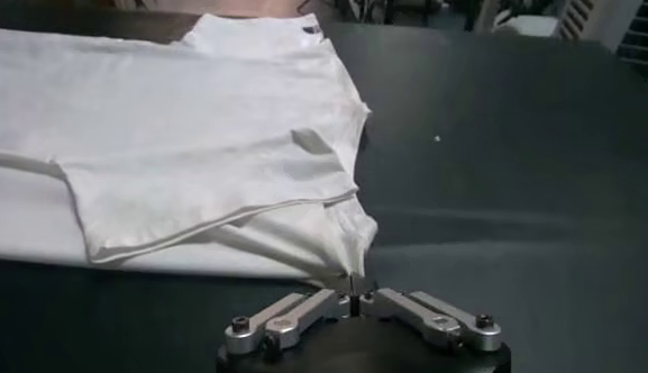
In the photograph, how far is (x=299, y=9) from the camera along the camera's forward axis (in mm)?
3280

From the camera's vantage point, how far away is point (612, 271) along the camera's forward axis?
243mm

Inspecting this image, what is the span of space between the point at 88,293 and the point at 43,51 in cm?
39.6

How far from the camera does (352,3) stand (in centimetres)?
293.6

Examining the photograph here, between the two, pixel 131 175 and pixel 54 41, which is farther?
pixel 54 41

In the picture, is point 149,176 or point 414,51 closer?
point 149,176

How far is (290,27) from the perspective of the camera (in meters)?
0.553

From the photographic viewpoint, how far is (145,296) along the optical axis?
0.733 feet

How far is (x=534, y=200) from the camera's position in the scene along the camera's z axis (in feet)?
0.960

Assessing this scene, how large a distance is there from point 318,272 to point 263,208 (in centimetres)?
5.8

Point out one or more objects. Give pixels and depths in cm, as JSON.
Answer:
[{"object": "cloth", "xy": [185, 151], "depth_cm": 32.3}]

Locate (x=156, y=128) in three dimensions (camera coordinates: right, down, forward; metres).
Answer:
(-0.156, -0.054, 0.348)

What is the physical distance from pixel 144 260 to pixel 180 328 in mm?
54

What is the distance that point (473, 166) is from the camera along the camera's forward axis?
0.323m

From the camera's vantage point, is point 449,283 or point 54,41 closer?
point 449,283

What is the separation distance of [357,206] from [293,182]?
0.056 meters

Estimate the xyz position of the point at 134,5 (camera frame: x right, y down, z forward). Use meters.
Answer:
(-1.541, -1.472, 3.044)

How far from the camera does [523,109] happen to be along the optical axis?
0.401 meters
